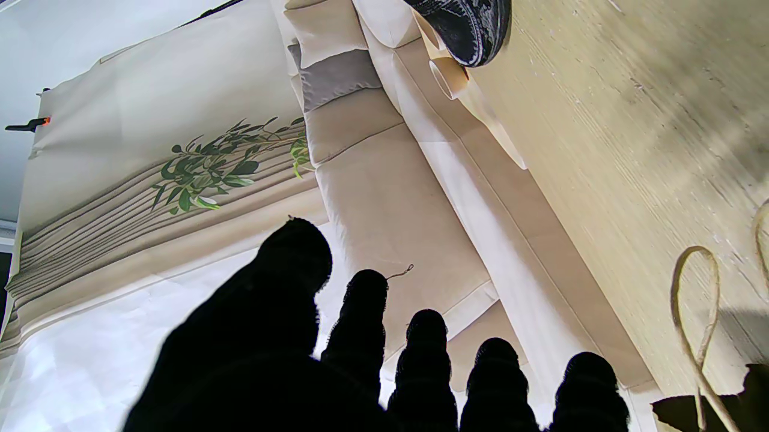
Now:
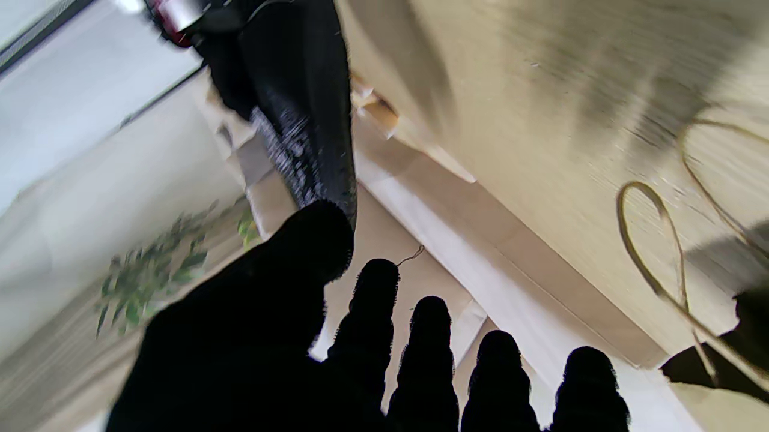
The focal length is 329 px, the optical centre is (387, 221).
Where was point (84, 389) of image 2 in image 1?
[135, 251]
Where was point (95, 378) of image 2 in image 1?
[145, 245]
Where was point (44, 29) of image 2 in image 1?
out of view
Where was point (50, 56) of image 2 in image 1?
out of view
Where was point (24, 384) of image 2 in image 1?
[87, 232]
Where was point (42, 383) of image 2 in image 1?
[102, 235]
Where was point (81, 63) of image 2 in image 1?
out of view
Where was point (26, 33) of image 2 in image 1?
out of view
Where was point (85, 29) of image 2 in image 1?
out of view
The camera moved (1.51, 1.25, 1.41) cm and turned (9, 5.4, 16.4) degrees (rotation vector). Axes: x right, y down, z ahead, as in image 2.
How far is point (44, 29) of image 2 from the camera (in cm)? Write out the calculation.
Match in image 1: out of view, so can't triangulate
Depth ≈ 81.6 cm
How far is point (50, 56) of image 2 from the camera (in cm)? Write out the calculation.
Match in image 1: out of view, so can't triangulate
Depth ≈ 85.9 cm
